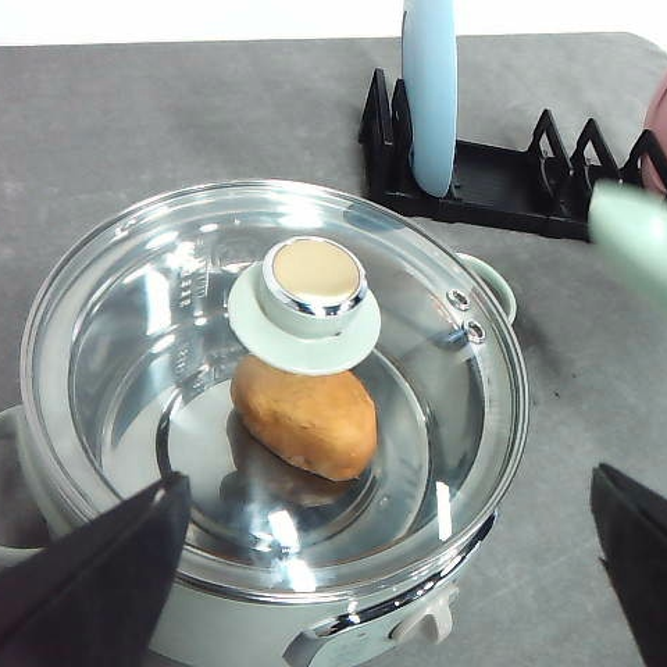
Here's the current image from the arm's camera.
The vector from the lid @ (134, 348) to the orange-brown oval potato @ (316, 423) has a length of 112 mm.
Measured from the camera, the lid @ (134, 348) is 354 mm away.
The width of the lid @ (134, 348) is 237 mm.
